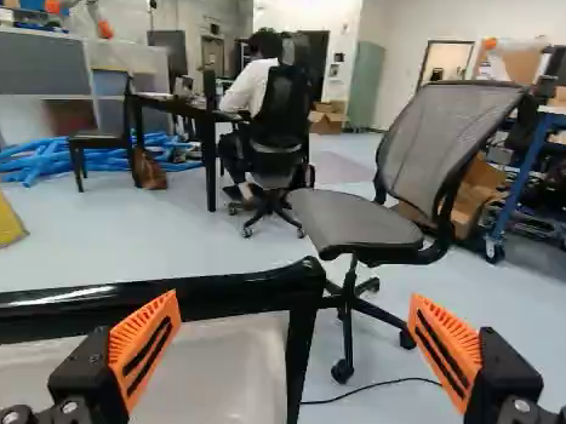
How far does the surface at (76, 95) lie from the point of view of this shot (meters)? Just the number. 3.081
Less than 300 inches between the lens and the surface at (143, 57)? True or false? true
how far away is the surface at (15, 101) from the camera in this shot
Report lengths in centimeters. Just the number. 271.9
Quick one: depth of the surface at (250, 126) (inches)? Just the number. 73.6
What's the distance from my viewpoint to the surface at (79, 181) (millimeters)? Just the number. 2517
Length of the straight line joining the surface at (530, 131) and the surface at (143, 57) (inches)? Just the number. 168.0
